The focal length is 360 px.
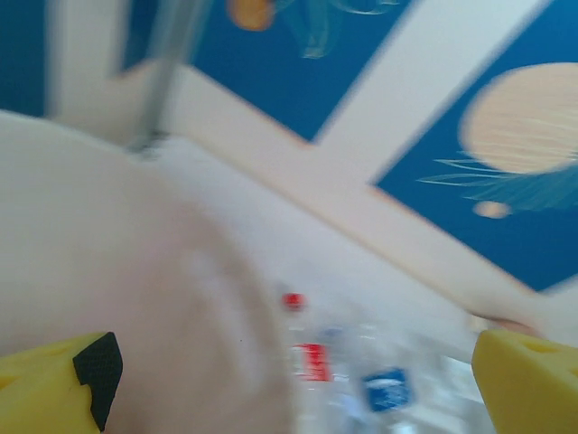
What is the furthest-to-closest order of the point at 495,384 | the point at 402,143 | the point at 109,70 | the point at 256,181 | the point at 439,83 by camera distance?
the point at 256,181 > the point at 402,143 > the point at 439,83 > the point at 109,70 > the point at 495,384

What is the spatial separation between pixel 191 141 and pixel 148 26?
216 mm

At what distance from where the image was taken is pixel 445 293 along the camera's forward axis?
2.457 ft

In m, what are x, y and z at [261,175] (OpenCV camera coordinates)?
(-0.053, -0.077, 0.678)

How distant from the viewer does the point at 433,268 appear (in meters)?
0.72

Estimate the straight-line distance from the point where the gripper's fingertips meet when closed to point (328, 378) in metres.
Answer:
0.39

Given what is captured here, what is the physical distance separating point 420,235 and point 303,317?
28.5cm

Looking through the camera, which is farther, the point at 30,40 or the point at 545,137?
the point at 545,137

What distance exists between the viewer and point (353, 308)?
60.5cm

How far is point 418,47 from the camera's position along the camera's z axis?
0.47m

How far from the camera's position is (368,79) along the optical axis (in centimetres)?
51.7

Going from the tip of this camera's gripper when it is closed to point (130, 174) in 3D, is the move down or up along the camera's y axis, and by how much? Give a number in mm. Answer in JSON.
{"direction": "up", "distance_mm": 58}

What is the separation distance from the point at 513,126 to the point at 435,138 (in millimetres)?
105

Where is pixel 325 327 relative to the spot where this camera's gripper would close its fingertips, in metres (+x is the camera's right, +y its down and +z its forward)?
(0.051, 0.128, 0.427)

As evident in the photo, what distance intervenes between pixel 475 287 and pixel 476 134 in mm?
344

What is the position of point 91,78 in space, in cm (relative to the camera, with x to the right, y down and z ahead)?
(-23.6, -16.5, 42.0)

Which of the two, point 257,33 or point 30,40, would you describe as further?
point 257,33

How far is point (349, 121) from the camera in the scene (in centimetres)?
56.6

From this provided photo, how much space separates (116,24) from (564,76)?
0.56 metres

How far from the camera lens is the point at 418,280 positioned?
0.74 meters

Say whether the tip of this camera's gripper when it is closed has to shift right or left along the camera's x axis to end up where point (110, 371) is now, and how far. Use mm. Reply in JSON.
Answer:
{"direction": "left", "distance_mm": 47}

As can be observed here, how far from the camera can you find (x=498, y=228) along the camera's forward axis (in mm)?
619

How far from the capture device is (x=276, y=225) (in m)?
0.64

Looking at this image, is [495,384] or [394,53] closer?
[495,384]

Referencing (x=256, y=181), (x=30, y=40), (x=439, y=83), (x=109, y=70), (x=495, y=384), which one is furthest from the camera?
(x=256, y=181)

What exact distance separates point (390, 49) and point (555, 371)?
0.50 m

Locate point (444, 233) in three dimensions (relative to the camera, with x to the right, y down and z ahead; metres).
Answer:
(0.287, 0.032, 0.655)
